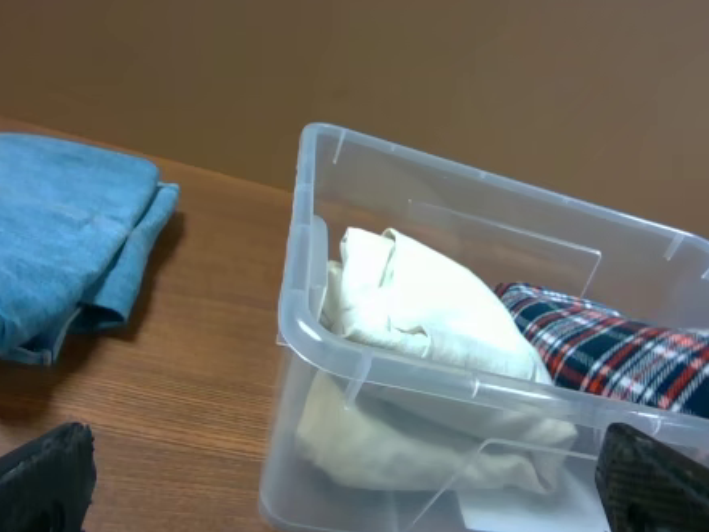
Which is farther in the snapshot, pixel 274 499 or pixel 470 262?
pixel 470 262

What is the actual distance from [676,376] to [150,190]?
1.290ft

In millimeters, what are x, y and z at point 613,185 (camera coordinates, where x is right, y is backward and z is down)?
(315, -635, -98)

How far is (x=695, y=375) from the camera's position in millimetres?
282

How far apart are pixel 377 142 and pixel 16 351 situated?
27.5 centimetres

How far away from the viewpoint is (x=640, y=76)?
56.2 centimetres

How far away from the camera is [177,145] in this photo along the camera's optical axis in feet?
1.881

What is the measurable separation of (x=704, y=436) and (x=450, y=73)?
0.436m

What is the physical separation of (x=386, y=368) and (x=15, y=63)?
1.767 ft

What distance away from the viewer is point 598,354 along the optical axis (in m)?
0.324

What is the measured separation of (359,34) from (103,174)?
0.282 m

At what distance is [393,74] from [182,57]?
0.216 meters

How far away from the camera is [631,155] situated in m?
0.613

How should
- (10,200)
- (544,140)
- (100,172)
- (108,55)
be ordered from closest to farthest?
(10,200) < (100,172) < (108,55) < (544,140)

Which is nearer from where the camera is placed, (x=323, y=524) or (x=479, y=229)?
(x=323, y=524)

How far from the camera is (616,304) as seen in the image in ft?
1.637

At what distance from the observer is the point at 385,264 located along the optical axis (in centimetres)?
37.2

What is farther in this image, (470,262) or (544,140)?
(544,140)

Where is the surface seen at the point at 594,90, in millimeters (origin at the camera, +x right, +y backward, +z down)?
(262, -568, -191)

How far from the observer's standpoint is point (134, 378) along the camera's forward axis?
0.312 metres

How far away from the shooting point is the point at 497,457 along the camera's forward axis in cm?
22.9

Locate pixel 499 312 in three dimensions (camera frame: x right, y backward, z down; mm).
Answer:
(99, -360, 32)

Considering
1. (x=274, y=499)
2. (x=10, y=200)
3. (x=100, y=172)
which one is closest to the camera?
(x=274, y=499)
